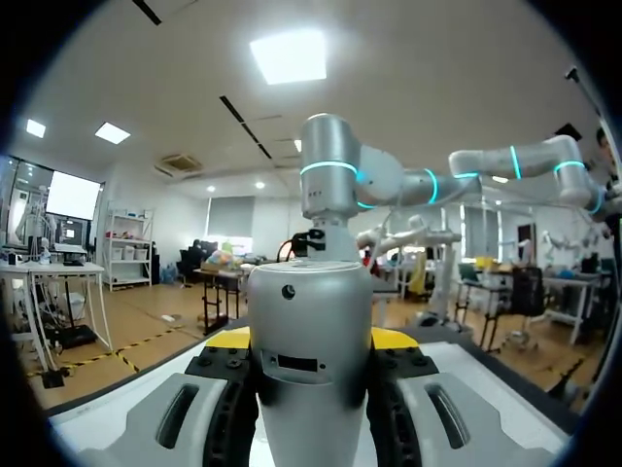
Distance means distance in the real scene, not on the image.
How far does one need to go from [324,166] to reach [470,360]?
1.618 feet

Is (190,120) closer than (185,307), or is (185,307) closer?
(190,120)

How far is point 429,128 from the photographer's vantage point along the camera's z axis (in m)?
2.14

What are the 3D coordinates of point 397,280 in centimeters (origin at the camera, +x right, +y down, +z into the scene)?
(189.6, 92.5, 443.1)

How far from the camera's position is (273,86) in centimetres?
167.8

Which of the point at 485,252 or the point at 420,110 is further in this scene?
the point at 485,252

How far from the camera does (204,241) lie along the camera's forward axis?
16.033 ft

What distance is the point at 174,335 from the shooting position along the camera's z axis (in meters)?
1.69

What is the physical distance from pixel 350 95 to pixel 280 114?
0.90 meters

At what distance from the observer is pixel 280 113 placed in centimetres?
218.4

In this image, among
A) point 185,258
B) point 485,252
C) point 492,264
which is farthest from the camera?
point 185,258

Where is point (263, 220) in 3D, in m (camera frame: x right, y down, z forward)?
(-1.316, -0.513, 5.107)

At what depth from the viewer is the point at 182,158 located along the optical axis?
3086 mm

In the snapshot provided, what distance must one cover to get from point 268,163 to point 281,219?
171.6 centimetres

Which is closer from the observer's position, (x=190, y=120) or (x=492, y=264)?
(x=190, y=120)

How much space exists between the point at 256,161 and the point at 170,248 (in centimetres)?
322.4

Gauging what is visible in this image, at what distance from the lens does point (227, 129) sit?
2452mm

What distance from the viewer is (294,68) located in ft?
4.51

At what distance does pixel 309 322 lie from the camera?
2.63 inches

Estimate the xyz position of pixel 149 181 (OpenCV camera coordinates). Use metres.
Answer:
(-3.962, -1.408, 3.564)

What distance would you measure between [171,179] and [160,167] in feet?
2.33

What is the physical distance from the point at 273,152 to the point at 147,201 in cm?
333.3

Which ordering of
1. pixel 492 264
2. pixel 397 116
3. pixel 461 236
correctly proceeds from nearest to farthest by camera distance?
pixel 461 236, pixel 397 116, pixel 492 264
